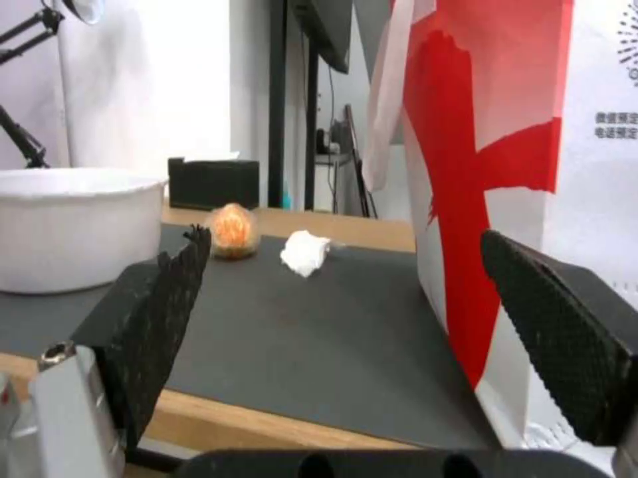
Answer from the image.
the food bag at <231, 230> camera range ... 48.4 cm
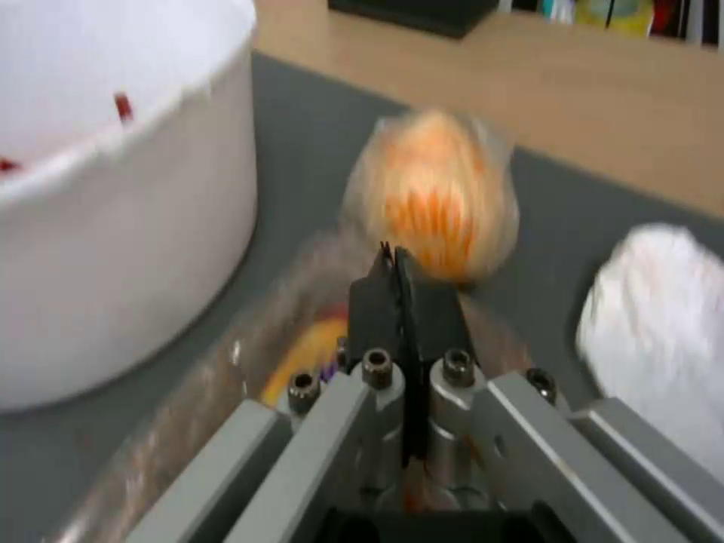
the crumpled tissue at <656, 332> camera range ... 16.3 cm
